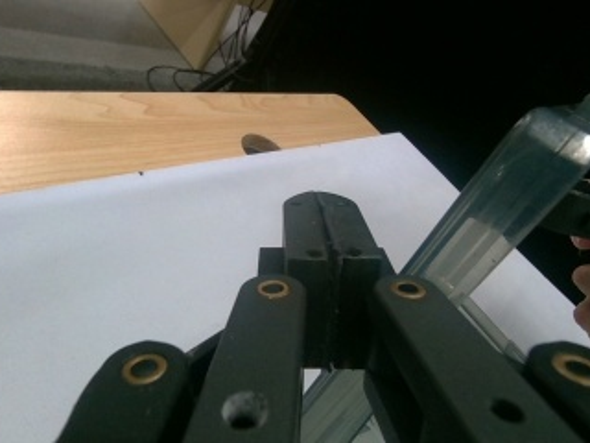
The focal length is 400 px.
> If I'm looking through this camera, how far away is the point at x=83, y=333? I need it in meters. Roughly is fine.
0.16m
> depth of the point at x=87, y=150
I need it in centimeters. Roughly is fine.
26cm
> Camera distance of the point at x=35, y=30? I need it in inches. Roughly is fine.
55in
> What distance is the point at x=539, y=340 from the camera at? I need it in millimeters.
378mm
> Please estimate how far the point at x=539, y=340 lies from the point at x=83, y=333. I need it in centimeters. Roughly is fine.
38cm
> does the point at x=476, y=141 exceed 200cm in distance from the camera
No
